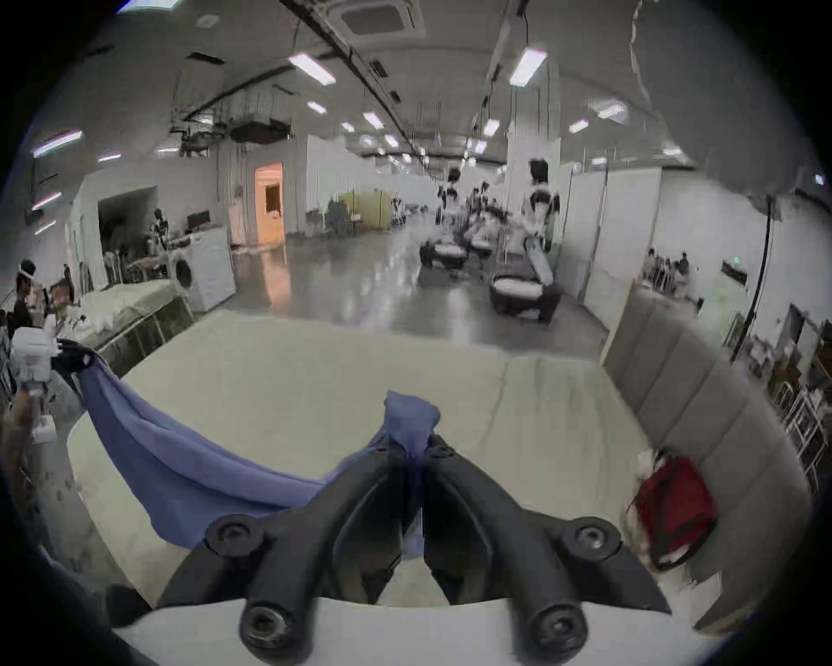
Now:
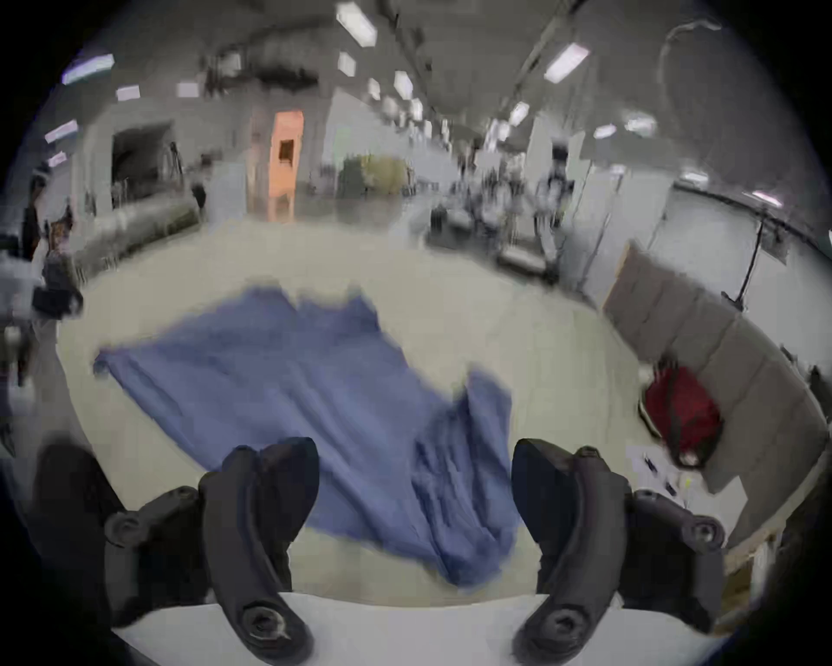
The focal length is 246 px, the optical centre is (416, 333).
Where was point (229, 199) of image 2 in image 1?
[214, 270]
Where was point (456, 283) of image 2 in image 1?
[436, 375]
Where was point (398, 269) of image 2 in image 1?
[372, 369]
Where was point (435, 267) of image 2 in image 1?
[415, 351]
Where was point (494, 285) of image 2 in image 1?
[482, 362]
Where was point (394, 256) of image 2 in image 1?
[370, 346]
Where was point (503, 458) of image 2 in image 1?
hidden
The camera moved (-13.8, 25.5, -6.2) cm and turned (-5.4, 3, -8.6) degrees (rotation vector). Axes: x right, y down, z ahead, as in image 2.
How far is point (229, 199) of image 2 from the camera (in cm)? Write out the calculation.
Match in image 1: (214, 270)
Lens distortion: too large to triangulate
Depth ≈ 190.6 cm
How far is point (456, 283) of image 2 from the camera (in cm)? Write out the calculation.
Match in image 1: (436, 375)
Lens distortion: small
With the camera's turn undone = (436, 375) rotated by (5.4, -3, 8.6) degrees = (418, 353)
Shift in y = 353 − 283 = 70 px
Pixels from centre = 353 − 333 = 20 px
Depth = (focal length × move down − pixels from centre × move ahead) ÷ shift = (246 × 25.5 − 20 × (-6.2)) ÷ 70 = (6273 − (-124)) ÷ 70 = 6397 ÷ 70 = 91.4 cm
